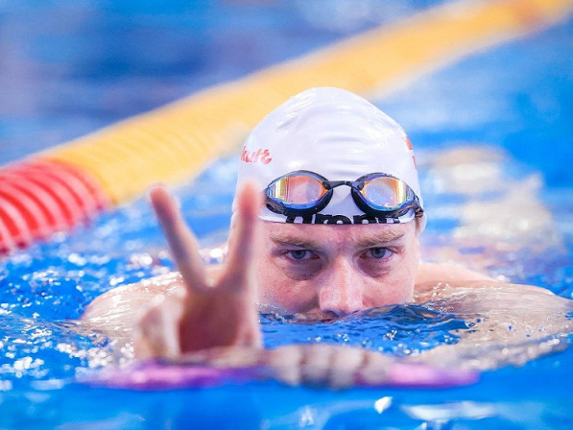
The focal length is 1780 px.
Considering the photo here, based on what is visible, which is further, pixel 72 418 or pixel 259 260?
pixel 259 260

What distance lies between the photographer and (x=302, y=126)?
18.2 feet

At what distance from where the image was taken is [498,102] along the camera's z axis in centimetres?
1645

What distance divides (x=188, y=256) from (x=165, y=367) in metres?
0.31

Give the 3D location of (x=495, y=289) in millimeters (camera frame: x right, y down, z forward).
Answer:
(704, 250, 5981)

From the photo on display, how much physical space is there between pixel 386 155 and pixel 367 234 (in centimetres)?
54

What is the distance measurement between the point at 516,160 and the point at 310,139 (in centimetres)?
734

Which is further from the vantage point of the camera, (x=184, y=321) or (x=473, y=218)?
(x=473, y=218)

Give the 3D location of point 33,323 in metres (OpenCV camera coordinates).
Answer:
(-0.75, 0.32, 5.27)

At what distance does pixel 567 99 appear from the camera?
16332 millimetres

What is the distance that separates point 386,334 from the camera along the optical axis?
484 cm

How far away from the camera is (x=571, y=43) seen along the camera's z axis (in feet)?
70.1

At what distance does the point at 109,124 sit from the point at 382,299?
9725 millimetres

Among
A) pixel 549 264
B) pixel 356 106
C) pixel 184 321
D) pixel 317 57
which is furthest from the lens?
pixel 317 57

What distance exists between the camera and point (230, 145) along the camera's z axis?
1294 centimetres

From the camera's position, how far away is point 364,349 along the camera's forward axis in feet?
14.4

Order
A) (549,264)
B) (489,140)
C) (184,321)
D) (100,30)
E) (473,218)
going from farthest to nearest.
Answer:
1. (100,30)
2. (489,140)
3. (473,218)
4. (549,264)
5. (184,321)

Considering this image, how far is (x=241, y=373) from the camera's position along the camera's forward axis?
151 inches

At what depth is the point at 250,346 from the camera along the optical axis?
3.66m

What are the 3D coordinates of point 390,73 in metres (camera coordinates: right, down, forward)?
(1.04, -1.42, 17.84)

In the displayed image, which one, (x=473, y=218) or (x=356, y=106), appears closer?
(x=356, y=106)

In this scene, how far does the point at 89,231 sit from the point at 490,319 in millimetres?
4299

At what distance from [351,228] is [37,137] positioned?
29.5 feet
